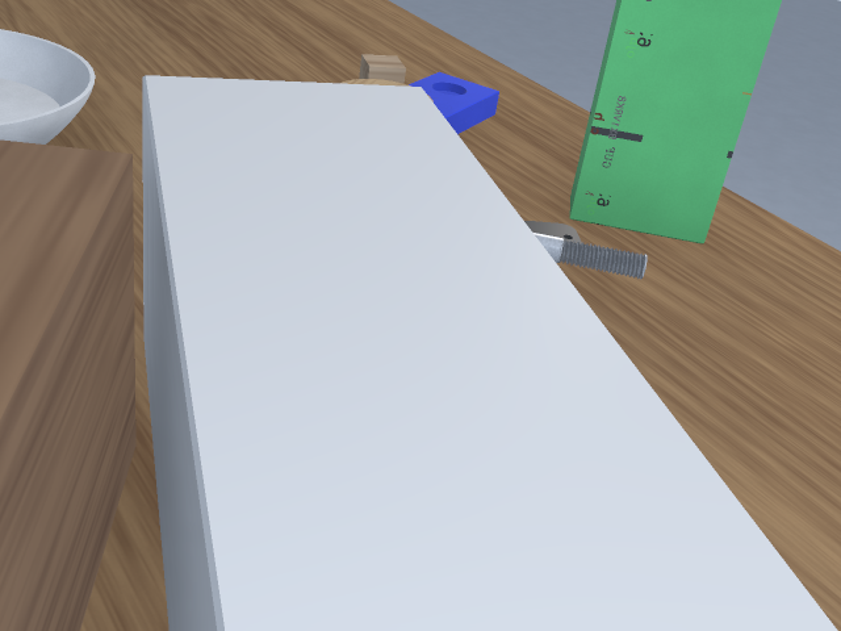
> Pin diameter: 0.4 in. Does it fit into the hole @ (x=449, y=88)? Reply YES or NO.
YES
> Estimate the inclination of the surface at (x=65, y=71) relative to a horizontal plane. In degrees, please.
58
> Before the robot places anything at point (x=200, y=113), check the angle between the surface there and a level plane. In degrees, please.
0
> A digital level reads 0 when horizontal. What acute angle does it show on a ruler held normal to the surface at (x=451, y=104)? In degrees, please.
89
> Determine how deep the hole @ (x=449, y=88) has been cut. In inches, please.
0.2
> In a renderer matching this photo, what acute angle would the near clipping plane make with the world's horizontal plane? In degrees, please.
59
